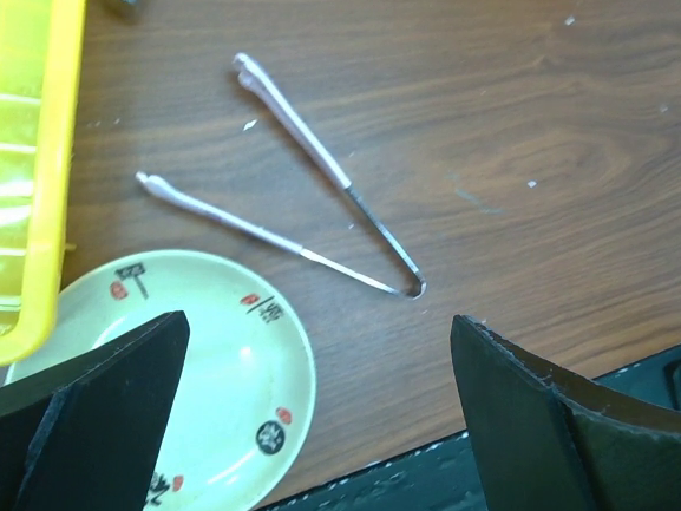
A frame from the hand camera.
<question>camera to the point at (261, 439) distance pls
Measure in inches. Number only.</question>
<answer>10.4</answer>
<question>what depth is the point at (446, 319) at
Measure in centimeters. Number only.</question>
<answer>32.0</answer>
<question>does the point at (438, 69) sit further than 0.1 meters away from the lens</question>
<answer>Yes.</answer>
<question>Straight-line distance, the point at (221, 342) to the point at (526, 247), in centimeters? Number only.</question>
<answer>23.1</answer>
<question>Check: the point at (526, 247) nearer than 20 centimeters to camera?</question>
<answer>No.</answer>
